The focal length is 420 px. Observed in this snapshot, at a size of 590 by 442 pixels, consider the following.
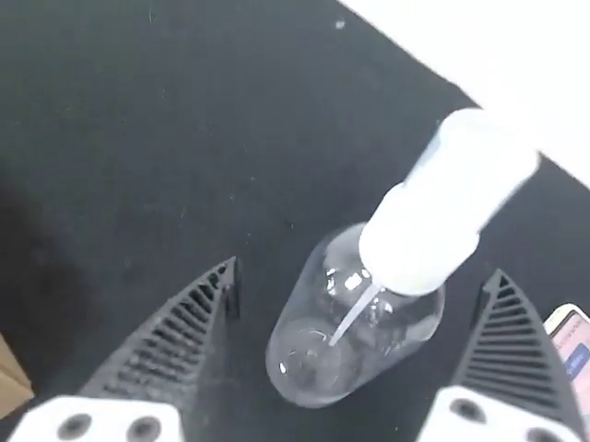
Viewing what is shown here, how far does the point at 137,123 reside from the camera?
24.4 cm

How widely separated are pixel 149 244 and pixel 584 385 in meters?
0.22

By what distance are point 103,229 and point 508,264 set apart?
0.703 feet

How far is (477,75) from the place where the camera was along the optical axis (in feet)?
1.17

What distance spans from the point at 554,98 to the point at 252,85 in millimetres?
239

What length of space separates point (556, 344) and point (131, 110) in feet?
0.85

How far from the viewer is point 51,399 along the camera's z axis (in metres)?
0.16

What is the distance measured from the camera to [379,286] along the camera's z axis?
0.355 ft

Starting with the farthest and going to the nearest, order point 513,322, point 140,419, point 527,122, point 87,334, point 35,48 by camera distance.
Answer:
1. point 527,122
2. point 35,48
3. point 87,334
4. point 513,322
5. point 140,419

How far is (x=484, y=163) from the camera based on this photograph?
8.0cm

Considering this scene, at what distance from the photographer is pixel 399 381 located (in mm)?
188

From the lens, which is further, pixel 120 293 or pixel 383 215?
pixel 120 293

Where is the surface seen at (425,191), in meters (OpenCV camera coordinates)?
(0.029, -0.005, 0.089)

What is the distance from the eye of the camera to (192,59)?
0.28 m

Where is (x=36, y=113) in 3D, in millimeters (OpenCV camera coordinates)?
(-141, -57, 236)

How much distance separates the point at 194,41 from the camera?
0.29 m
